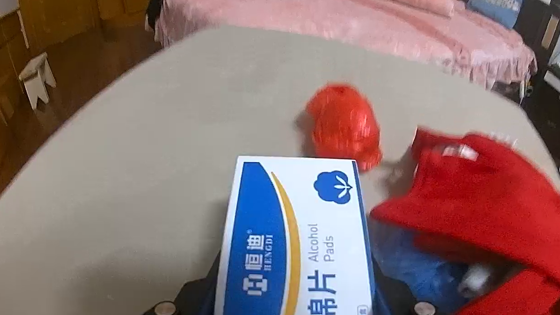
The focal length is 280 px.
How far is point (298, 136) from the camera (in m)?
0.227
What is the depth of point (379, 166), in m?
0.213
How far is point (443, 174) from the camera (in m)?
0.150
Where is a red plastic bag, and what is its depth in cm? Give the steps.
Location: (344, 122)
Edge pixels: (311, 135), (376, 121)
Span in pixels = sqrt((376 - 311)^2 + (135 - 121)^2) = 66 px
Actual span ≈ 4.4 cm
Distance from the camera = focal length * actual span / span in pixels = 280 * 4.4 / 66 = 18.7 cm
